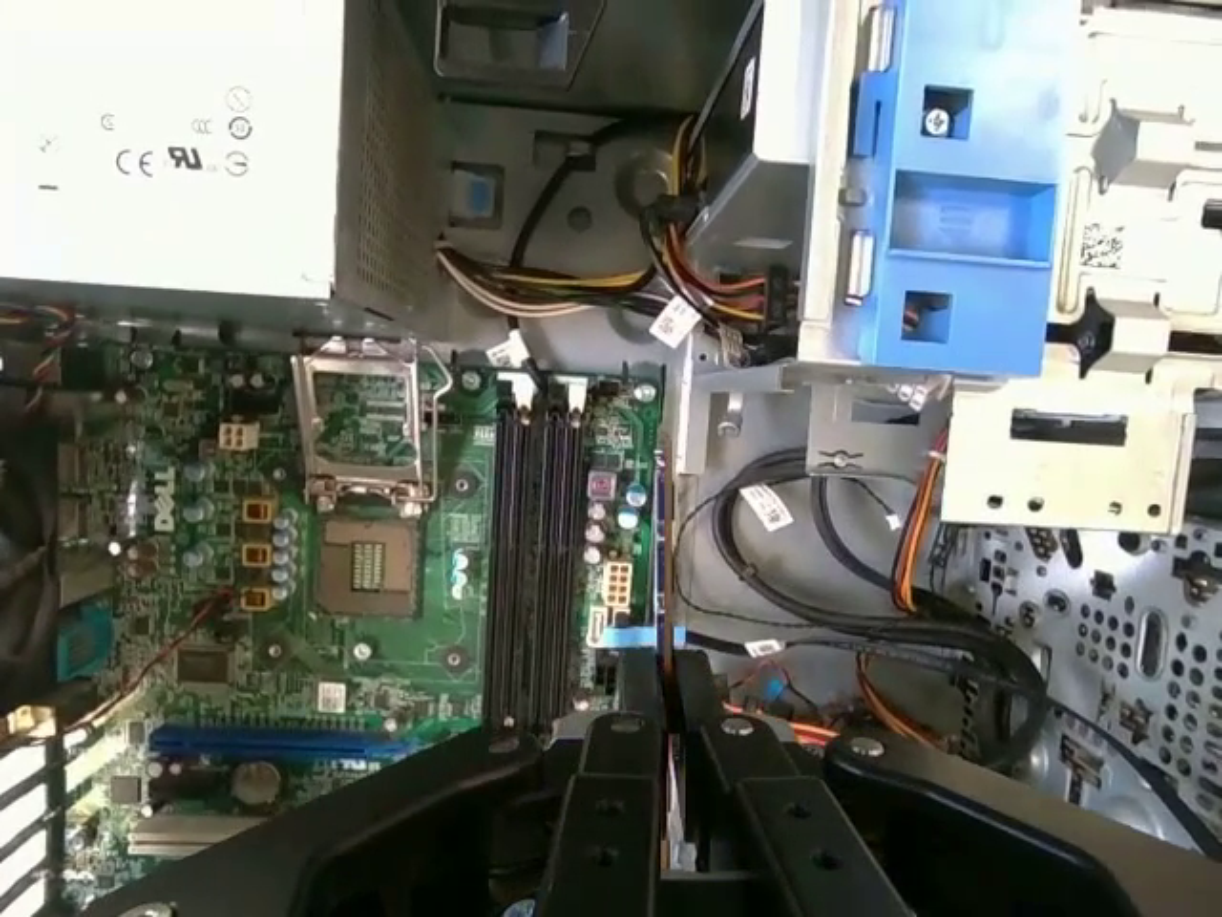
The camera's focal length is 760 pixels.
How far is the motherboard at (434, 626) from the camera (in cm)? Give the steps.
Actual span: about 22.4 cm
Edge pixels: (73, 626), (638, 626)
Apparent span = 638 - 73 = 565 px
Distance = focal length * actual span / apparent span = 760 * 22.4 / 565 = 30.1 cm
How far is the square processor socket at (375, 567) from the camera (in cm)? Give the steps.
Actual span: about 4.1 cm
Edge pixels: (317, 565), (417, 569)
Apparent span = sqrt((417 - 317)^2 + (569 - 565)^2) = 100 px
Distance = focal length * actual span / apparent span = 760 * 4.1 / 100 = 31.2 cm
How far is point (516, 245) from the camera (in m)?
0.311
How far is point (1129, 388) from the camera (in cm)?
17.7
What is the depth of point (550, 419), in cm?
30.2
